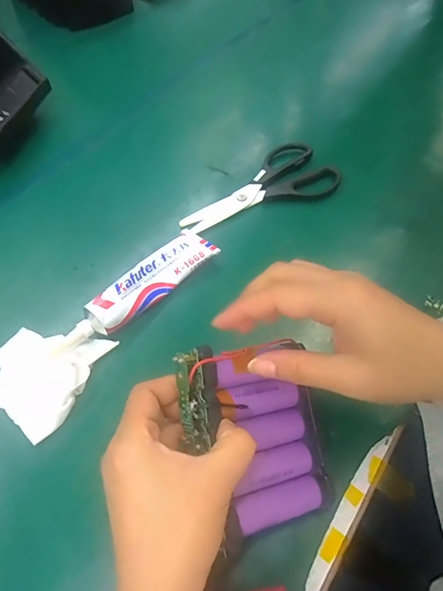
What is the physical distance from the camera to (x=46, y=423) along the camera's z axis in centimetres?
29.3

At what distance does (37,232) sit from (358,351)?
0.350 metres

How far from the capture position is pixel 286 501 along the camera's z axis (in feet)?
0.795

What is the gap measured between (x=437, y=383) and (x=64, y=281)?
0.323 m

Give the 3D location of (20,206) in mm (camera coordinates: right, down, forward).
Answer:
(-224, -99, 429)

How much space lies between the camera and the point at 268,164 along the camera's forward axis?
0.447m

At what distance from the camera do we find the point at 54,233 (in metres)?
0.408

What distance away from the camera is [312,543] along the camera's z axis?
25.8cm

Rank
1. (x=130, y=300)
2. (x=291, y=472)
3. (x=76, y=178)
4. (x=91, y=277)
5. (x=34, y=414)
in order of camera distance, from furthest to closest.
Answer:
1. (x=76, y=178)
2. (x=91, y=277)
3. (x=130, y=300)
4. (x=34, y=414)
5. (x=291, y=472)

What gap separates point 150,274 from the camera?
0.353 meters

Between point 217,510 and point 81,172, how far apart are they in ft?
1.297

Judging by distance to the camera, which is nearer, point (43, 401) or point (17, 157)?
point (43, 401)

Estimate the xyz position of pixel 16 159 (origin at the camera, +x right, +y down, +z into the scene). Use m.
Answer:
(-0.257, -0.170, 0.481)

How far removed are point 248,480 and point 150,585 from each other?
7.9 centimetres

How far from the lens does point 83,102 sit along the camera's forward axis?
22.92 inches

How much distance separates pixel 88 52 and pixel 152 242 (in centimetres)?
47.5

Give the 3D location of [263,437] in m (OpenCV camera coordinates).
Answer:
(0.027, 0.092, 0.250)

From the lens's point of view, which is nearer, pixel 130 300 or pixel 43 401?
pixel 43 401

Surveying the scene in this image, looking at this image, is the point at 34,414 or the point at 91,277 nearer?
the point at 34,414

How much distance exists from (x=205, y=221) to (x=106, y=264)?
111 millimetres

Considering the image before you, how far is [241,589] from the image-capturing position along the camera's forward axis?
0.236 meters

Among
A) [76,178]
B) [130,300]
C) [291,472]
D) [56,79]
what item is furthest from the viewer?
[56,79]

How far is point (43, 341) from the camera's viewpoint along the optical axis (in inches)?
12.60
